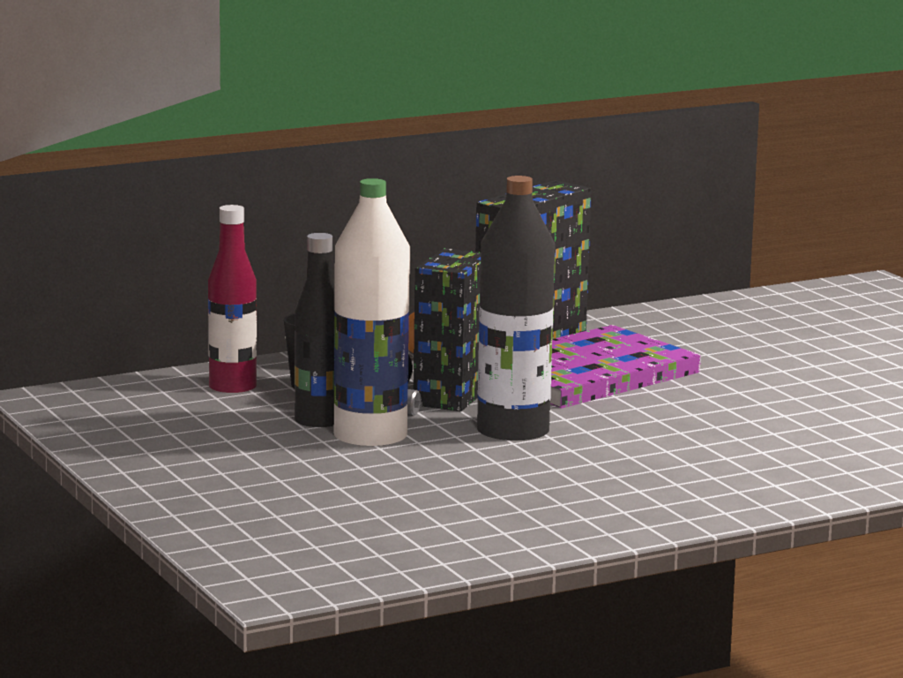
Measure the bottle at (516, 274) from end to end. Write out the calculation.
True size ~ 31.8 cm
Endpoints: (513, 440), (519, 176)
Apparent size = sqrt((519 - 513)**2 + (440 - 176)**2) = 264 px
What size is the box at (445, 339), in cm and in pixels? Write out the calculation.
True size ~ 19.9 cm
Endpoints: (445, 409), (447, 249)
Apparent size = sqrt((447 - 445)**2 + (409 - 249)**2) = 160 px
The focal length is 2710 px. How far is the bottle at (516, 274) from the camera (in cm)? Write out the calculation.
Depth = focal length * true size / apparent size = 2710 * 31.8 / 264 = 326.4 cm
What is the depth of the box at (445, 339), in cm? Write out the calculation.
Depth = focal length * true size / apparent size = 2710 * 19.9 / 160 = 337.1 cm
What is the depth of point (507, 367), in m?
3.220
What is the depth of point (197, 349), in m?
3.912
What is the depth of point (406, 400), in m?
3.240
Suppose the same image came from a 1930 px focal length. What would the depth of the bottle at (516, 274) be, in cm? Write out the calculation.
Depth = focal length * true size / apparent size = 1930 * 31.8 / 264 = 232.5 cm
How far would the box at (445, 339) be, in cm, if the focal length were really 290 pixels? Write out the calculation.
Depth = focal length * true size / apparent size = 290 * 19.9 / 160 = 36.1 cm
